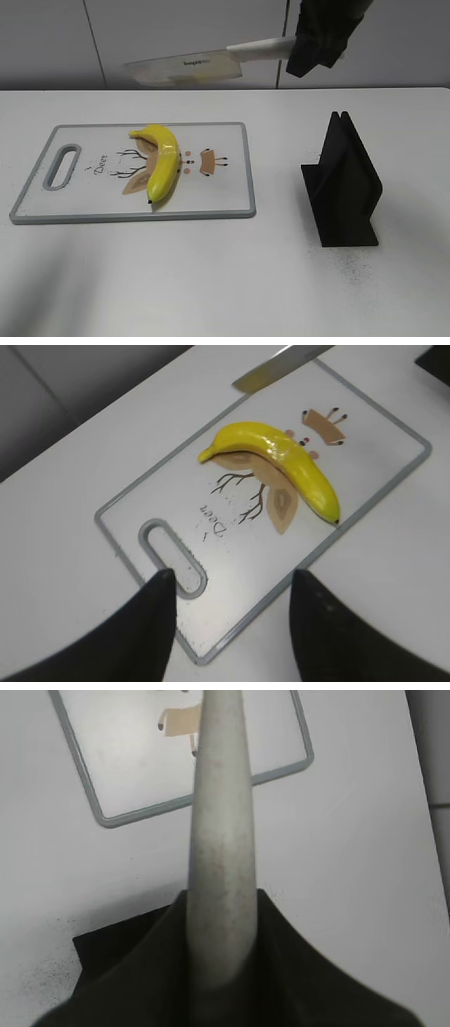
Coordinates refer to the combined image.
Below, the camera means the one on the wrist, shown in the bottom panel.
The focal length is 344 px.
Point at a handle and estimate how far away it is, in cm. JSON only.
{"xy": [219, 830], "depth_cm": 8.8}
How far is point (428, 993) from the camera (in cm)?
40.5
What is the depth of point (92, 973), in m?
0.317
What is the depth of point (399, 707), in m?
0.369
